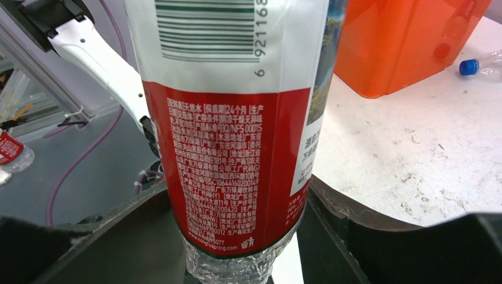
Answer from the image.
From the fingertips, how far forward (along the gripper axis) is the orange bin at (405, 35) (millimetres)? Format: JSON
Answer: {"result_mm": 317}
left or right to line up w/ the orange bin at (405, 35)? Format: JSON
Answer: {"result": "right"}
